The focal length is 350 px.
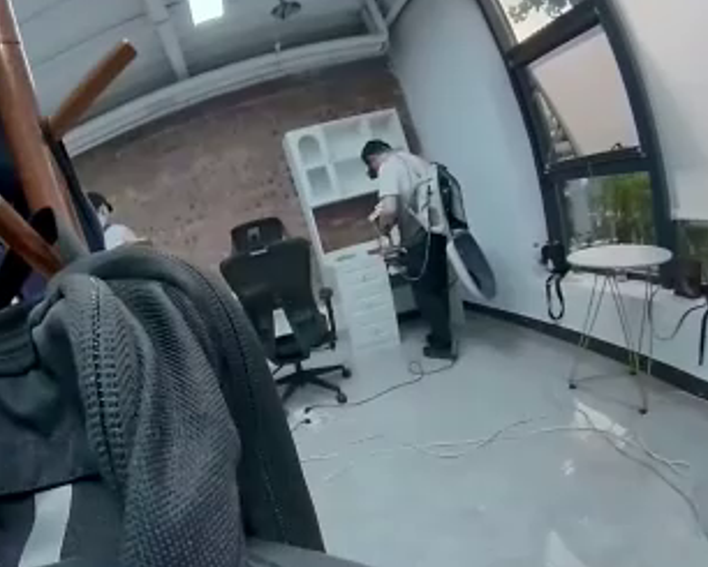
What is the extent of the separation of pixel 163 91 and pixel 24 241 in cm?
316.0

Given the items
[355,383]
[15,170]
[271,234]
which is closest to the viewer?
[15,170]

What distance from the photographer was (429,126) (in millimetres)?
3427

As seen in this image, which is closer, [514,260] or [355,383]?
[355,383]

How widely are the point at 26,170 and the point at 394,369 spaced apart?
2.478 metres

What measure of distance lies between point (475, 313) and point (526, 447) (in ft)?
6.639

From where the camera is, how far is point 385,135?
3.233 m

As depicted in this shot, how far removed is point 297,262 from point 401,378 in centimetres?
101.5

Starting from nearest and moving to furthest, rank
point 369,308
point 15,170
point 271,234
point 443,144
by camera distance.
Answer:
point 15,170 < point 271,234 < point 369,308 < point 443,144

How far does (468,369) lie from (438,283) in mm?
616

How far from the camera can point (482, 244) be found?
325.9 cm

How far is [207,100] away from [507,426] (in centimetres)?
337.0

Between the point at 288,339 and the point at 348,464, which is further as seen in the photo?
the point at 288,339

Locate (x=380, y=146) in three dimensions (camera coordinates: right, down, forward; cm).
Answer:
(22.3, -98.2, 268.2)

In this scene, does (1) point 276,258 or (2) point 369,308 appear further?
(2) point 369,308

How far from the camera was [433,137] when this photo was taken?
3.433 meters

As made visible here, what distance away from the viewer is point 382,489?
132.1cm

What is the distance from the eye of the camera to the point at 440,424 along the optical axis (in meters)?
1.752

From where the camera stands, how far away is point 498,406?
1844mm

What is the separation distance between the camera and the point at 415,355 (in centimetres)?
268.0

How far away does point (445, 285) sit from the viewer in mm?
2639

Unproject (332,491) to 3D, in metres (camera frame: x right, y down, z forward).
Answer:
(-0.040, 0.852, 1.322)

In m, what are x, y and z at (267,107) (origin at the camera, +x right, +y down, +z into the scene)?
(-0.688, -1.648, 3.170)
